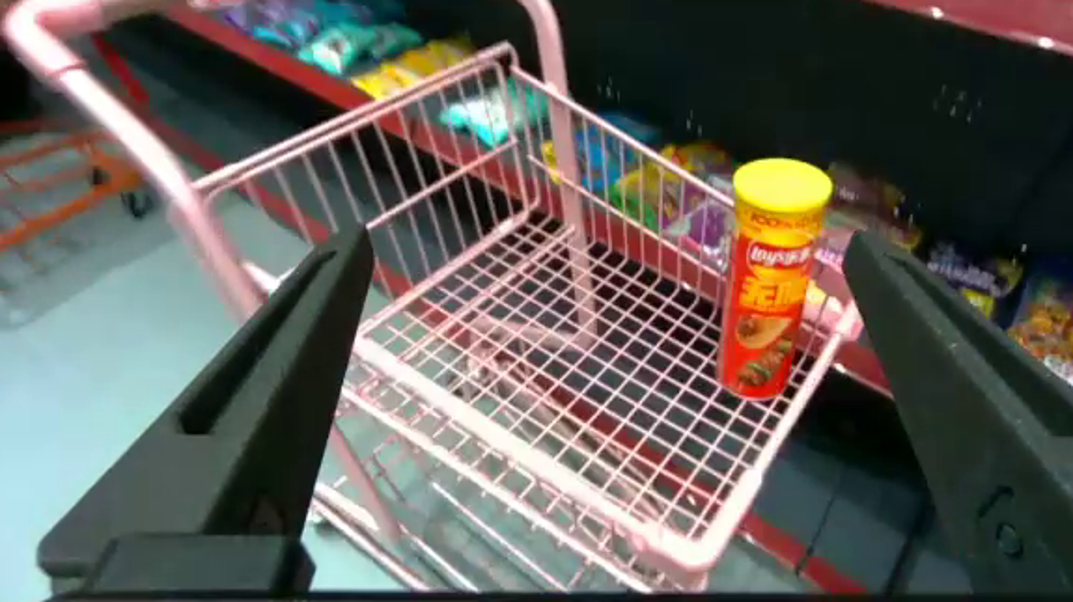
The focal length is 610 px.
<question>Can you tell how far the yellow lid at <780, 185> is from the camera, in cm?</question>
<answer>44.2 centimeters</answer>
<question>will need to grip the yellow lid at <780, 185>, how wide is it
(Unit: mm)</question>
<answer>69 millimeters</answer>
